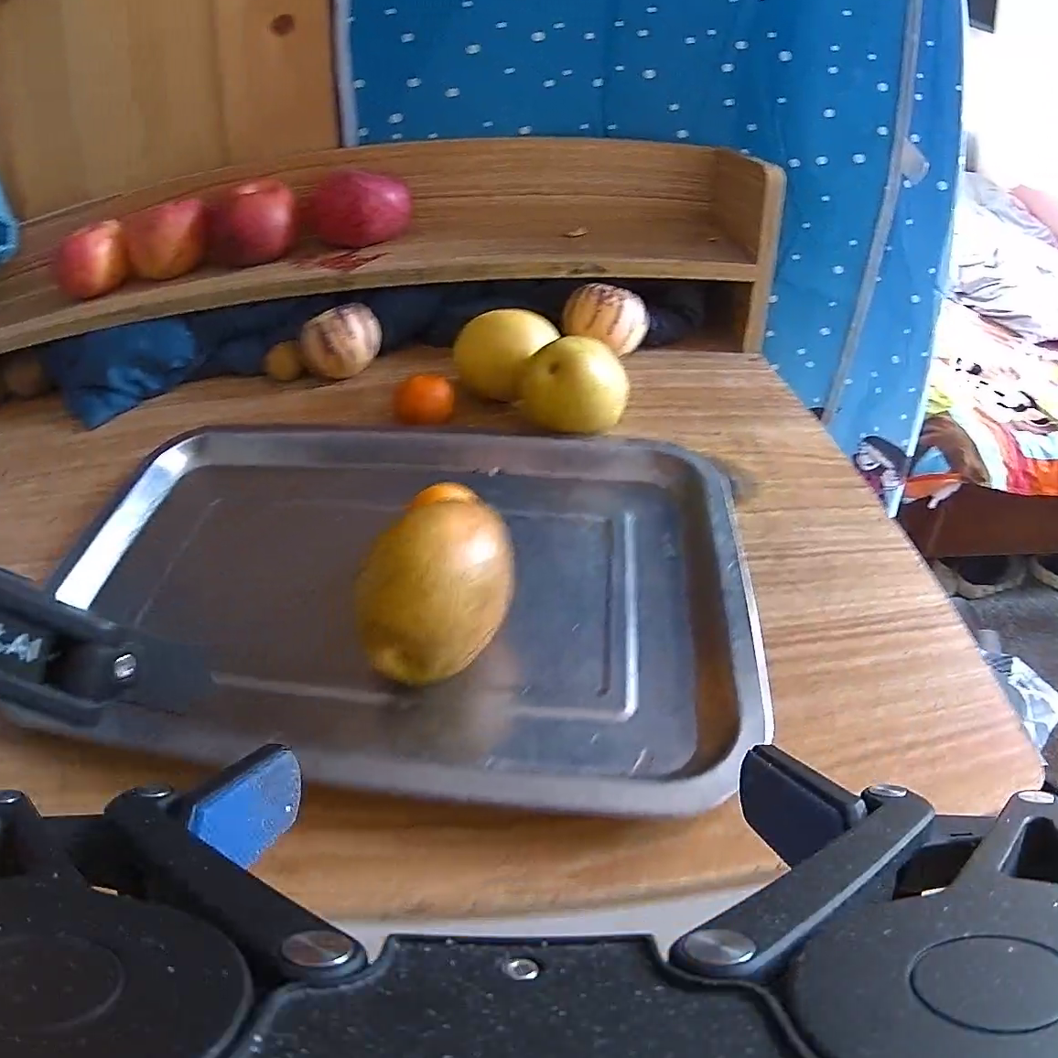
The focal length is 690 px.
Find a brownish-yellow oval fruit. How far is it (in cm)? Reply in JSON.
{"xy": [435, 593], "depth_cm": 20.9}
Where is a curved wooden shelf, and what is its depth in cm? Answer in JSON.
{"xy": [558, 229], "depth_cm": 45.0}
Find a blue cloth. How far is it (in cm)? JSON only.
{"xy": [127, 367], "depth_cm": 39.8}
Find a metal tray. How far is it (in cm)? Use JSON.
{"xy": [705, 615], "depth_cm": 26.0}
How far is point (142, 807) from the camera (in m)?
0.080
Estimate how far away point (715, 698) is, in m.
0.230
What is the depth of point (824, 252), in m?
0.468
